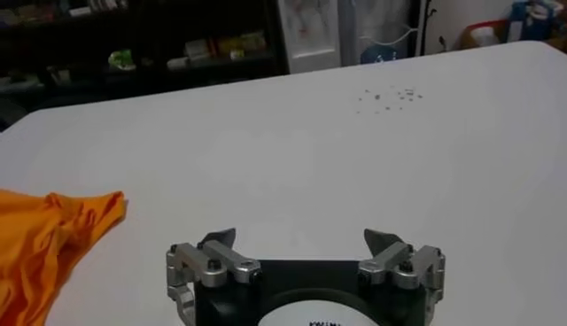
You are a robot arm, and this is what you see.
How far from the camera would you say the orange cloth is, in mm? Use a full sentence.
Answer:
From the lens, the orange cloth is about 354 mm away.
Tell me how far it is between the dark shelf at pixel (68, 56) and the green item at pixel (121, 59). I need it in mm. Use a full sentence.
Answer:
The direct distance between the dark shelf at pixel (68, 56) and the green item at pixel (121, 59) works out to 489 mm.
